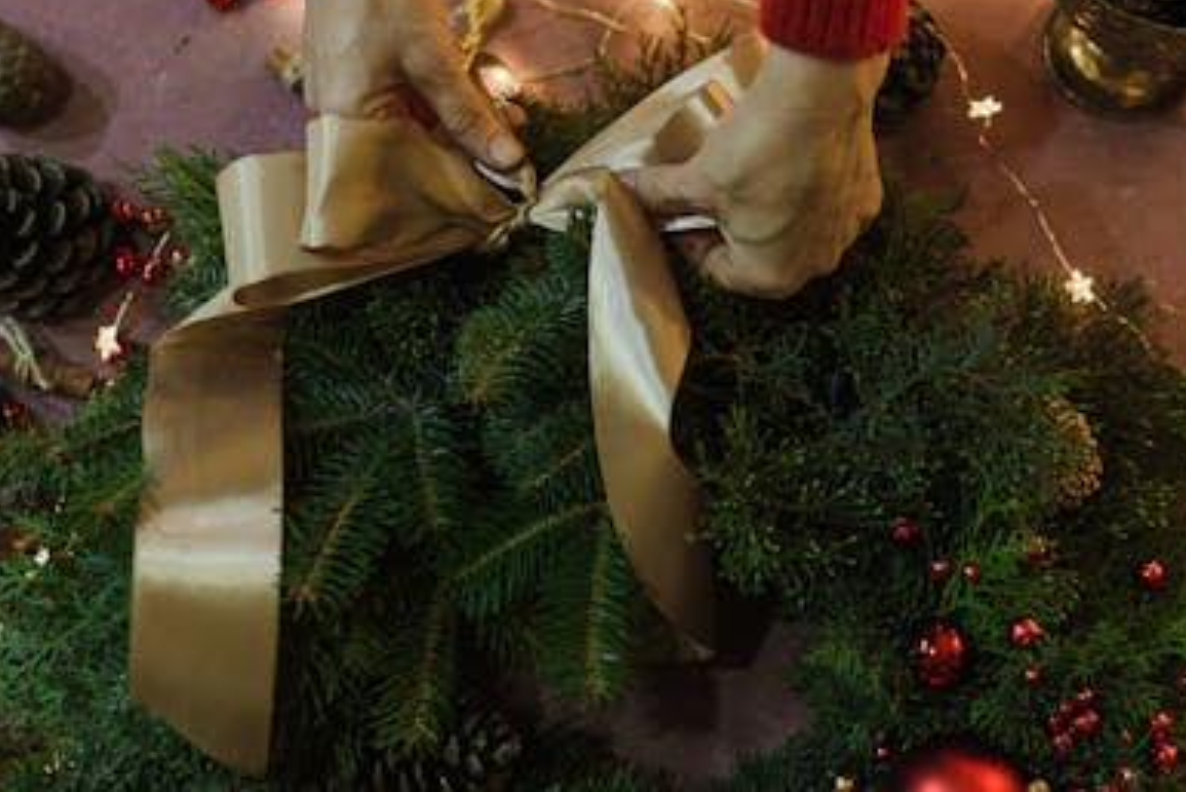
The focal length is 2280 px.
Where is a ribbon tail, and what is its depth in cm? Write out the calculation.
Location: (645, 411)
Edge pixels: (608, 177), (700, 645)
Size in pixels = √((700 - 608)² + (645 - 177)²) = 477 px
Physical size ≈ 18.4 cm
Depth = focal length · physical size / size in pixels = 2280 · 18.4 / 477 = 87.9 cm
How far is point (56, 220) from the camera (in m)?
1.03
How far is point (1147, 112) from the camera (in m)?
1.07
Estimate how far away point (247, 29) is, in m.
1.11
